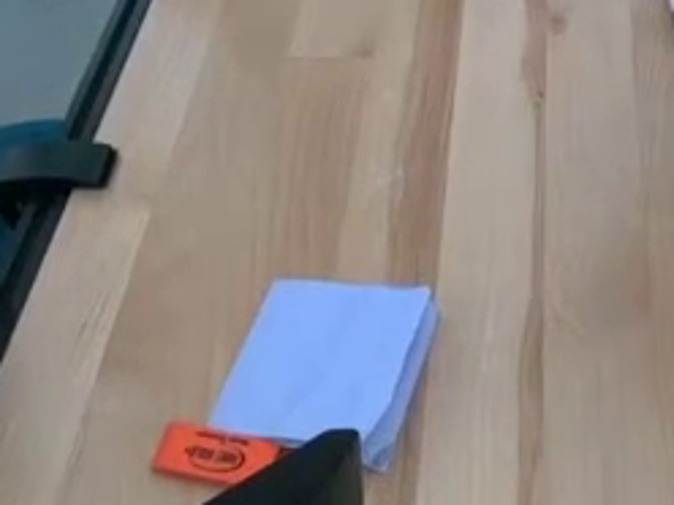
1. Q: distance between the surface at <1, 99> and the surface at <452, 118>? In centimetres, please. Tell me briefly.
Somewhere around 149.7cm.
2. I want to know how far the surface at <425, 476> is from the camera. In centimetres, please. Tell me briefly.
Roughly 33.0cm from the viewpoint.
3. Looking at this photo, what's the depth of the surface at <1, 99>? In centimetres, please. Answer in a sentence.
I'd estimate 177.4cm.
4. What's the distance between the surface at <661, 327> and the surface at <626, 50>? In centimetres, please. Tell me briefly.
Around 17.5cm.
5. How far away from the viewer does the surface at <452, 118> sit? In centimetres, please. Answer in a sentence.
I'd estimate 44.5cm.
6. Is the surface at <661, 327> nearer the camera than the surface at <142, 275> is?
yes
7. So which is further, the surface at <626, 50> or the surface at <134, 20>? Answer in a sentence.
The surface at <134, 20> is deeper.
